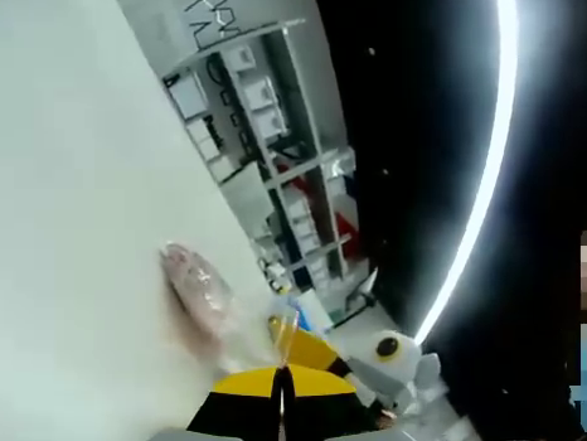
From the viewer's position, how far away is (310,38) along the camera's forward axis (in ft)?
8.42

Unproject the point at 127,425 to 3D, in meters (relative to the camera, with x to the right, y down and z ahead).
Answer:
(-0.062, 0.075, 0.063)

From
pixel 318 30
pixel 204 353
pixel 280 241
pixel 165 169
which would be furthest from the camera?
pixel 280 241

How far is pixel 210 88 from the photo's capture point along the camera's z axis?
242.5 centimetres

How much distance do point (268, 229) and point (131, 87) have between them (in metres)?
3.30

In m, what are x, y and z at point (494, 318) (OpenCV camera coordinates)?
(2.641, 1.163, 2.571)

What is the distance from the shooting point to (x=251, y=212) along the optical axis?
5.567ft

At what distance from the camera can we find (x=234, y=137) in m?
2.91

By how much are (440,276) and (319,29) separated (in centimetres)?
374.5

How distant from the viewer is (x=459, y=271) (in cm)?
282.1

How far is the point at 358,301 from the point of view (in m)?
2.14

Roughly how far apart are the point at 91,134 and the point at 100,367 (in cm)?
18.0

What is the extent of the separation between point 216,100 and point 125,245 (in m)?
2.79

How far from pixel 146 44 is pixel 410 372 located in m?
1.63

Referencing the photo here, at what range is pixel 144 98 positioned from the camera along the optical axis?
1.573ft

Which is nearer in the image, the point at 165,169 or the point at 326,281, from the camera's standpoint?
the point at 165,169

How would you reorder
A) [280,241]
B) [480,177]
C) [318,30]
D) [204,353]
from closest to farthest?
[204,353], [480,177], [318,30], [280,241]

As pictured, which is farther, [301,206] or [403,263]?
[403,263]

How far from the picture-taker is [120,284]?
121 mm

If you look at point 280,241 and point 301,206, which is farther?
point 280,241

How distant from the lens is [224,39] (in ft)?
7.01

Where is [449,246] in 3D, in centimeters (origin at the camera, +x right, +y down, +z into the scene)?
(208.2, 29.1, 313.2)

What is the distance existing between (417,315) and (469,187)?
3072 mm
